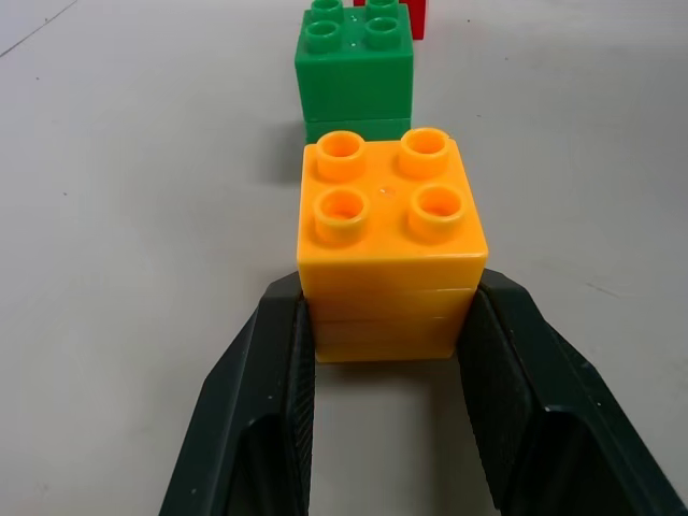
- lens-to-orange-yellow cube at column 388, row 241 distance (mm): 72
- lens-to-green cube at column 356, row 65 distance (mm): 100
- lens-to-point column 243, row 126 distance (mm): 138
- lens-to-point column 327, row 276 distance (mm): 73
